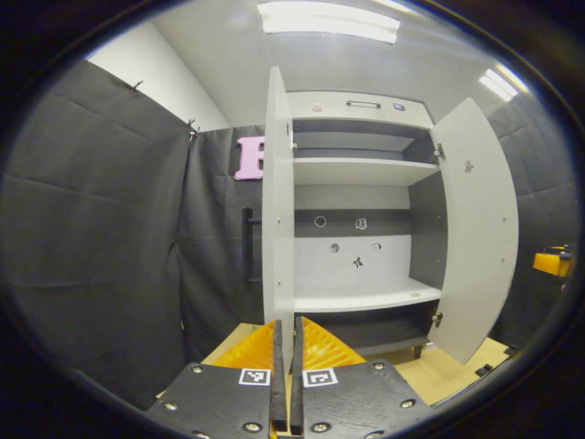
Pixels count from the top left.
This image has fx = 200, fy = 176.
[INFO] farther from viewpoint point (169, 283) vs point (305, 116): point (169, 283)
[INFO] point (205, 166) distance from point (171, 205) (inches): 14.1
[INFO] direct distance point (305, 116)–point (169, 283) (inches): 48.2
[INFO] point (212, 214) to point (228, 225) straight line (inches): 5.0
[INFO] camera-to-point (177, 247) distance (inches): 39.9
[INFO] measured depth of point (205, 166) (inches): 43.9
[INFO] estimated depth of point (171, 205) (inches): 41.5
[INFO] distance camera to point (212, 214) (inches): 41.5
